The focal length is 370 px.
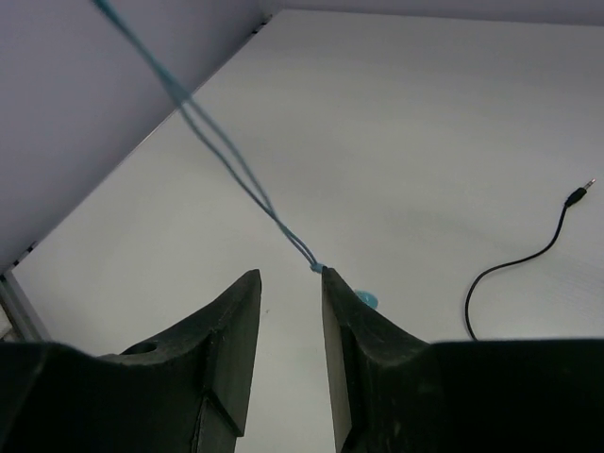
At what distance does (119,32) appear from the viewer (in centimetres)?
62.8

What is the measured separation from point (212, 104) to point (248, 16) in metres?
0.28

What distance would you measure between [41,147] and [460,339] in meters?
0.67

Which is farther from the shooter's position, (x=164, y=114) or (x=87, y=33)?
(x=164, y=114)

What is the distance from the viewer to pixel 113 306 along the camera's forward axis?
46.6 cm

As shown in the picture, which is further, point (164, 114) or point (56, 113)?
point (164, 114)

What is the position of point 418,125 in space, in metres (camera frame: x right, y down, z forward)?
(0.141, -0.127, 0.458)

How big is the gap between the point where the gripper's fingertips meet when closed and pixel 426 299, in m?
0.22

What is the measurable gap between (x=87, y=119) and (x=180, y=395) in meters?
0.72

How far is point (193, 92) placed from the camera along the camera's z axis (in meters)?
0.76

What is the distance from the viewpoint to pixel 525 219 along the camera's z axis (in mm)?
346

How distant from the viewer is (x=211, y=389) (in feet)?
0.24

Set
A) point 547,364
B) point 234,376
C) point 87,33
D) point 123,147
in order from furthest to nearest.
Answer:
point 123,147
point 87,33
point 234,376
point 547,364

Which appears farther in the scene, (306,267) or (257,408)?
(306,267)

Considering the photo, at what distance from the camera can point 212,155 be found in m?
0.57

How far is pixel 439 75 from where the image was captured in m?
0.50

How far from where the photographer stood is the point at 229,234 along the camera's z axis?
1.526 feet

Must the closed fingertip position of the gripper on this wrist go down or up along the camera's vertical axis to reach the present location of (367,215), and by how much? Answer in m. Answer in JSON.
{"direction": "up", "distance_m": 0.034}

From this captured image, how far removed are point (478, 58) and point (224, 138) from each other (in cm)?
37.7

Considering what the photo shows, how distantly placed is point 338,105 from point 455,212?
0.25 meters

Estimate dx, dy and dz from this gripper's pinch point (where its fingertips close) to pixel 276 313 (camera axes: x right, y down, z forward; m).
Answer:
(-0.023, 0.067, 0.232)

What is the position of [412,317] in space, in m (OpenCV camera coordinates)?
(0.097, 0.079, 0.332)

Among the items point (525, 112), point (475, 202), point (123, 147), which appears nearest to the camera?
point (475, 202)

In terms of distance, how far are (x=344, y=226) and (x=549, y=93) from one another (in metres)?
0.28

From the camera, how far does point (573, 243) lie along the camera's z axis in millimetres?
319

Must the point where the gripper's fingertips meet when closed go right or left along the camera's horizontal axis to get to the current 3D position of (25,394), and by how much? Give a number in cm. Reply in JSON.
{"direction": "left", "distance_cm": 1.8}

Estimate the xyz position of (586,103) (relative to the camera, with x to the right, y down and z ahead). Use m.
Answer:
(0.301, -0.134, 0.393)
